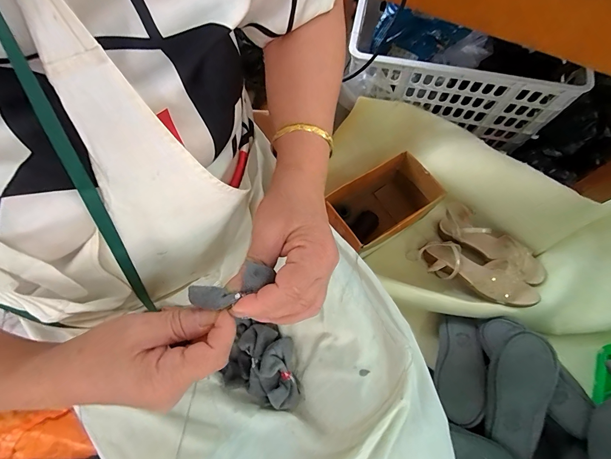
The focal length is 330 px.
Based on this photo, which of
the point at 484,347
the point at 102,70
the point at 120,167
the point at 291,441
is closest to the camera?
the point at 102,70

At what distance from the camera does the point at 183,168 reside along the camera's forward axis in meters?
0.201

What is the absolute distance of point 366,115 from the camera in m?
0.794

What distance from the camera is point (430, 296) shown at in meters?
0.718

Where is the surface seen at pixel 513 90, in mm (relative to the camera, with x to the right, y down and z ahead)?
(441, -295, 715)

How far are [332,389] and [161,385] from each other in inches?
7.13

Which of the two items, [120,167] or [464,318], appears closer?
[120,167]

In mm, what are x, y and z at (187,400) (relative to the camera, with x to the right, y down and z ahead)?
(-124, 179, 341)

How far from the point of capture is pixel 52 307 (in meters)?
0.204

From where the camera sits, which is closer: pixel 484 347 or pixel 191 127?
pixel 191 127

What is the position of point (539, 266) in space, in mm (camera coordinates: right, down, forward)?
(531, 84, 762)

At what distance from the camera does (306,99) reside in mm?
297

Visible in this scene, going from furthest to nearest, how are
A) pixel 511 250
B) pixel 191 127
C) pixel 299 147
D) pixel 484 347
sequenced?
pixel 511 250 → pixel 484 347 → pixel 299 147 → pixel 191 127

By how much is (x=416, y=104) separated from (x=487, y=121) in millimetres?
180

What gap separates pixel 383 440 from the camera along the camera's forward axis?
0.309 meters

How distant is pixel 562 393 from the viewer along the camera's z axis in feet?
1.996

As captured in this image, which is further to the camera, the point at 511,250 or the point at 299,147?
the point at 511,250

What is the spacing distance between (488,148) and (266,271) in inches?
27.55

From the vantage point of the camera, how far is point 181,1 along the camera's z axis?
17.8 centimetres

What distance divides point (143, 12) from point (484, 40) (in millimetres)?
800

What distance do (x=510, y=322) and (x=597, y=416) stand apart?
0.186m

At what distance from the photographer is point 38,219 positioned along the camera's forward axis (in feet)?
0.628

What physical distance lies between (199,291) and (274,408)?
18.7 cm
